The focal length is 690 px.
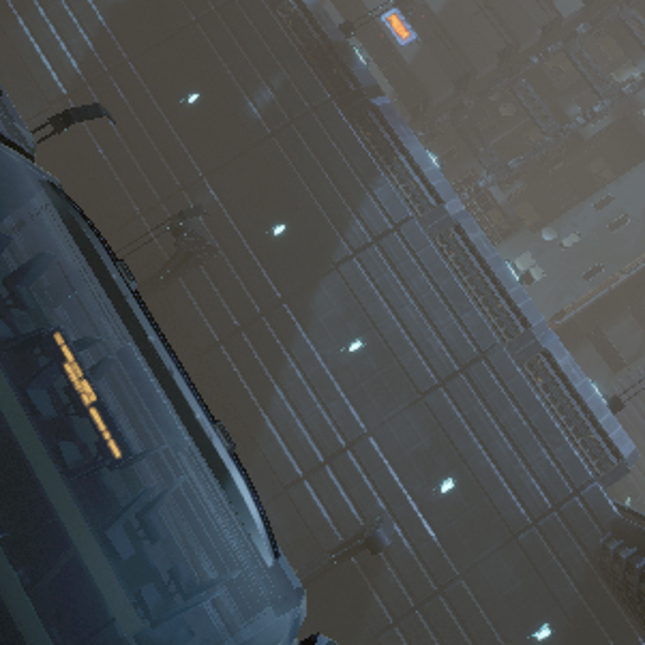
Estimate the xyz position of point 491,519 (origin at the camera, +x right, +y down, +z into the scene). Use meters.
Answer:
(6.27, 7.13, 24.88)

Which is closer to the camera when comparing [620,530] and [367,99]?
[620,530]

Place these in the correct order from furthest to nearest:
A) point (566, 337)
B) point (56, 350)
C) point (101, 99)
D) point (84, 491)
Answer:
point (566, 337) → point (101, 99) → point (84, 491) → point (56, 350)

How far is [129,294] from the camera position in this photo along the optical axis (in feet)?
33.4

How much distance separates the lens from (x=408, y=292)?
26288mm

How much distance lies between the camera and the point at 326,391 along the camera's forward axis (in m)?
26.0

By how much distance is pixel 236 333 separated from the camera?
26.8m

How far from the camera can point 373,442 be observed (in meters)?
25.6

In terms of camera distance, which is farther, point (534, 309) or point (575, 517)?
point (534, 309)

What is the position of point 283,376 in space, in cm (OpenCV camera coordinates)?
(-129, 193, 2629)

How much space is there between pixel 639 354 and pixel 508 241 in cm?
1015

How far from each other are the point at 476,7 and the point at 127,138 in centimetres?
2184

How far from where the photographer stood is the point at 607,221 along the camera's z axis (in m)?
37.8

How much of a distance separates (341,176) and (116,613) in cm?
2068

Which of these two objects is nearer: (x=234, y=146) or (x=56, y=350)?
(x=56, y=350)

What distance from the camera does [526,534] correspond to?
80.3ft

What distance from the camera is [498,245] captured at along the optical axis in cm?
3843

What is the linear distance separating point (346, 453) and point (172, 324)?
8.25 m

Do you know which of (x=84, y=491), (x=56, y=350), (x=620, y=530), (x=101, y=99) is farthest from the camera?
(x=101, y=99)

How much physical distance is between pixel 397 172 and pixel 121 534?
20677 millimetres

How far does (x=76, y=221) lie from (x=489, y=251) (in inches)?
761

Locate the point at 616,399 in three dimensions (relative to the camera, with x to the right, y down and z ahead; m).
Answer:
(12.19, 3.17, 27.20)

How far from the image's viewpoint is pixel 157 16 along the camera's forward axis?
2907 cm
